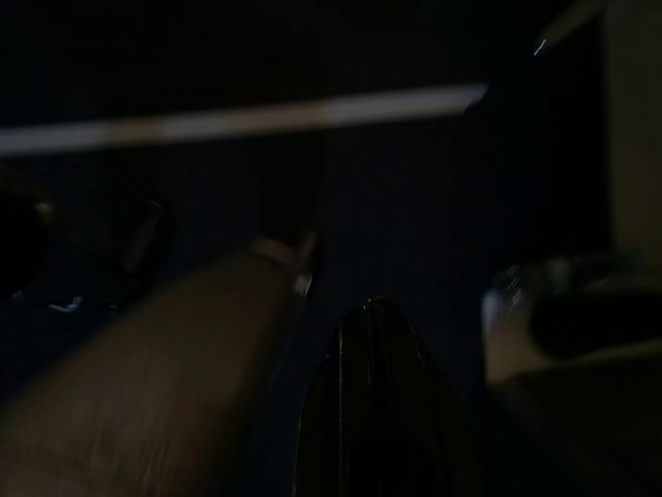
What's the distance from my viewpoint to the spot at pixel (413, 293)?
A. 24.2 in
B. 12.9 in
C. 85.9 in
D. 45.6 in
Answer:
A.
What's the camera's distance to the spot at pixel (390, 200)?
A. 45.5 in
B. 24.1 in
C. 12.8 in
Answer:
B.
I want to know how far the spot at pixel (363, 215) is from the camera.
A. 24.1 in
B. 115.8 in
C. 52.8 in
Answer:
A.
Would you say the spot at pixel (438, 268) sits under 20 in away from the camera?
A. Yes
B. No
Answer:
B.
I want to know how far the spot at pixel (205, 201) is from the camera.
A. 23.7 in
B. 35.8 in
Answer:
A.
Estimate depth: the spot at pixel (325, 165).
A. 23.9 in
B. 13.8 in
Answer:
A.
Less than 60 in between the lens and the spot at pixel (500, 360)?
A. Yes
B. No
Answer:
A.
